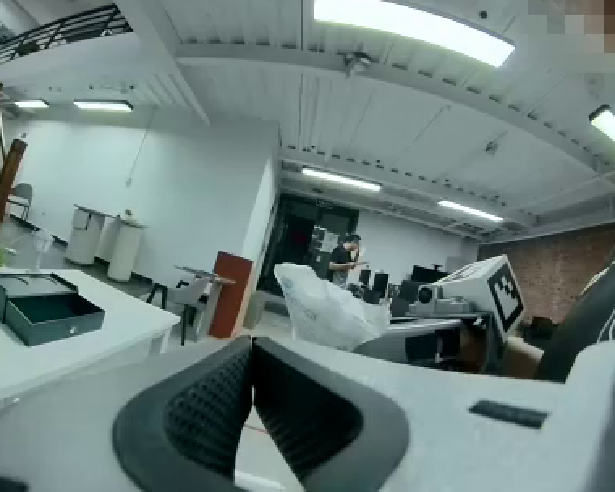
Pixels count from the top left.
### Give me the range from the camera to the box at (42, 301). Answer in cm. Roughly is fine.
39 cm

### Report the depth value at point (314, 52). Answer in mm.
1751 mm

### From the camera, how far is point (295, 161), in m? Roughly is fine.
3.81 m

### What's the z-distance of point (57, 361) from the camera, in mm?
306 mm

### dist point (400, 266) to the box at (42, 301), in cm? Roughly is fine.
524 cm

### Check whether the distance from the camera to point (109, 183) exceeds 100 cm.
yes

